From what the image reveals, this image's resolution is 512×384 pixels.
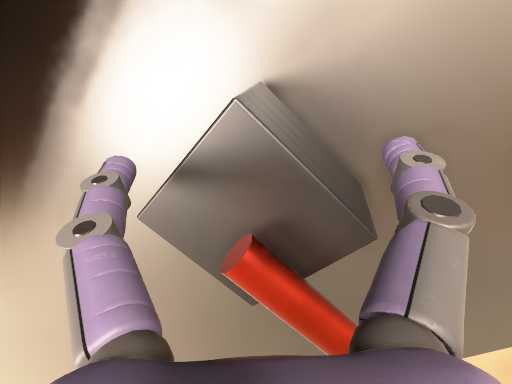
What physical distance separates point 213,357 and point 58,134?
0.325 m

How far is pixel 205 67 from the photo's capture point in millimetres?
161

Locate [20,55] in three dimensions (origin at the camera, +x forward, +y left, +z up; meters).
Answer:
(0.182, 0.170, 0.098)

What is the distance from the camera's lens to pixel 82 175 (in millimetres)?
228

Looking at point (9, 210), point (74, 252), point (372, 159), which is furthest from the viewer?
point (9, 210)

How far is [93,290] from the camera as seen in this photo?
6.5cm

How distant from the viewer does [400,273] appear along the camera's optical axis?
0.064 m

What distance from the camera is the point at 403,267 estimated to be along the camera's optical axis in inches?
2.56

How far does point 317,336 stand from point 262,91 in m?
0.134

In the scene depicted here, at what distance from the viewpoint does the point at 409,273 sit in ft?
0.206

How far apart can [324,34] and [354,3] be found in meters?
0.019

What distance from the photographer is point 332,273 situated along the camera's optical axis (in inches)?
8.95

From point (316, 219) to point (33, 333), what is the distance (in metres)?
0.557

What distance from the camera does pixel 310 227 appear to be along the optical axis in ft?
0.438

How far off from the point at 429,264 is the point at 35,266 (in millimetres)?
422

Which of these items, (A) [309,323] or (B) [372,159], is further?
(B) [372,159]

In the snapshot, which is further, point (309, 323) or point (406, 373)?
point (309, 323)

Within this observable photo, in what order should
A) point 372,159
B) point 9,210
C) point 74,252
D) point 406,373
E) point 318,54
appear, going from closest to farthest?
point 406,373 < point 74,252 < point 318,54 < point 372,159 < point 9,210

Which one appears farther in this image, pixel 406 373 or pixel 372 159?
pixel 372 159

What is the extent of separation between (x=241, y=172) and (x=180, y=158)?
0.092 m

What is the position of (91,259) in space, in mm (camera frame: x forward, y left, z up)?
(74, 48, -20)

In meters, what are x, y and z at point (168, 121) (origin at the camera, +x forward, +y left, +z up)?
(0.185, 0.064, 0.052)

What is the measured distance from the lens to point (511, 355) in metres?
1.339
